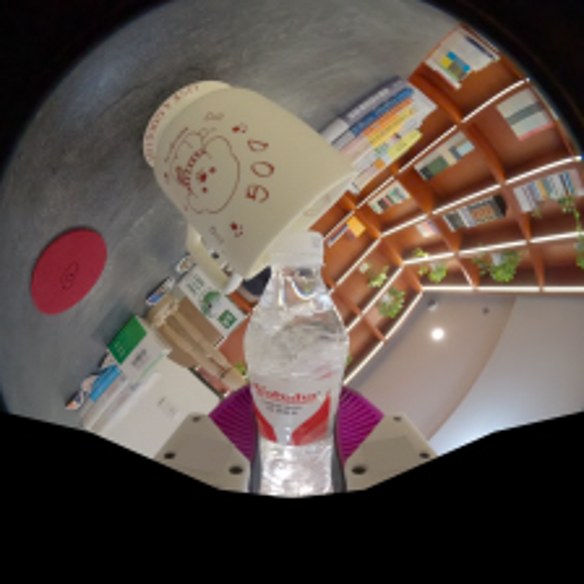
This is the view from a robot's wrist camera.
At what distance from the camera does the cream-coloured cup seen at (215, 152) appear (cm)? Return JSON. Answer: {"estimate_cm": 7.8}
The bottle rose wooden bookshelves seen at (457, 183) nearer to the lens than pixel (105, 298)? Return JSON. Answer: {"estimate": false}
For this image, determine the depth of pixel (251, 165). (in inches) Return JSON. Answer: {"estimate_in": 3.0}
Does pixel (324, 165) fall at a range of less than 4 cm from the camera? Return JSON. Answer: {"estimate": false}
